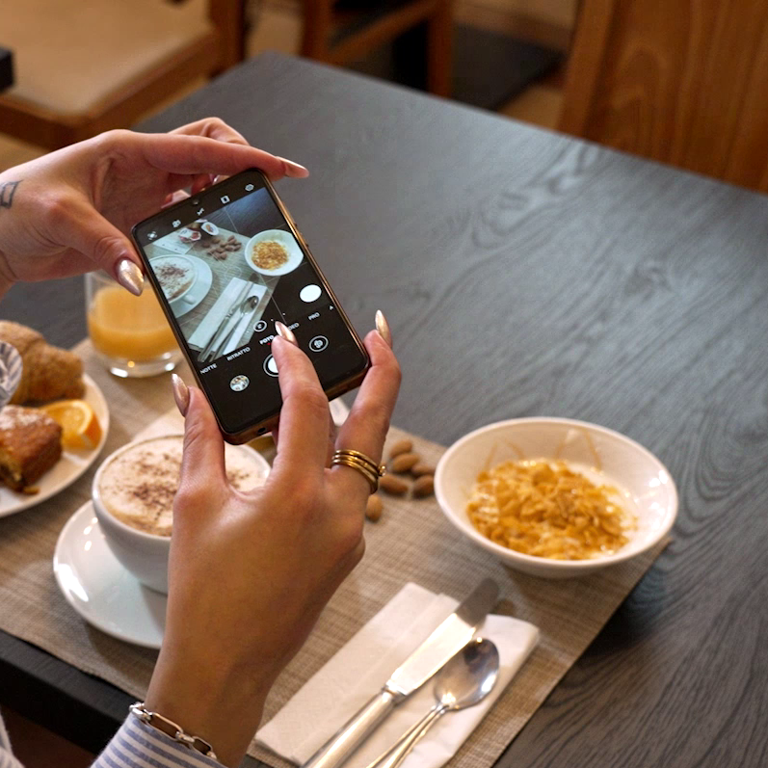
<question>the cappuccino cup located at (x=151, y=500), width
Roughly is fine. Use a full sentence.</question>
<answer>The real-world width of the cappuccino cup located at (x=151, y=500) is close to 10 centimeters.</answer>
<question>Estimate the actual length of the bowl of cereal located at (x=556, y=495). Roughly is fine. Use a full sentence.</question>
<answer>The true length of the bowl of cereal located at (x=556, y=495), not its pixel size, is 16 centimeters.</answer>
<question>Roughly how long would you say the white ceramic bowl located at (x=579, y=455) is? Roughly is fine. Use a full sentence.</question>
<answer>Measured along its longest side, the white ceramic bowl located at (x=579, y=455) is about 16 centimeters.</answer>
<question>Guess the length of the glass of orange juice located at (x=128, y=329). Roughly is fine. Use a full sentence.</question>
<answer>The span of the glass of orange juice located at (x=128, y=329) along its longest direction is 9 centimeters.</answer>
